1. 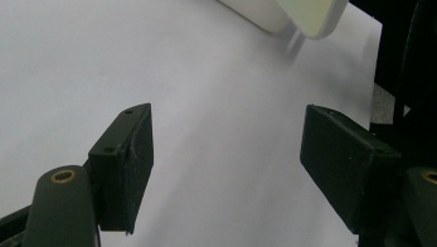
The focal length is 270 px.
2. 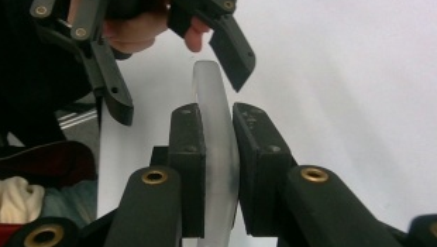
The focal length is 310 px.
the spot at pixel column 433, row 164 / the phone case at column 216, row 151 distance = 228 mm
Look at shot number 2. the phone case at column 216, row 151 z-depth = 90 mm
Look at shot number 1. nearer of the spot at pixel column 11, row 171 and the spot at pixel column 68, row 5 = The spot at pixel column 11, row 171
